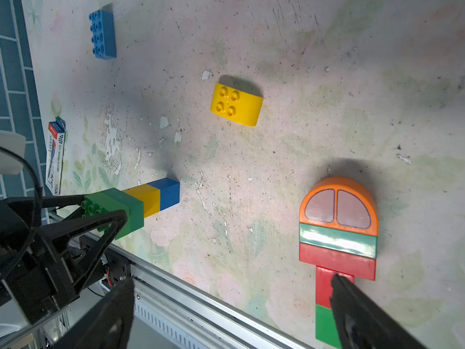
**the depth at the blue brick located at column 168, row 192?**
12 inches

**Is the arm lined up on the blue brick located at column 168, row 192, give or take 2 inches?**
No

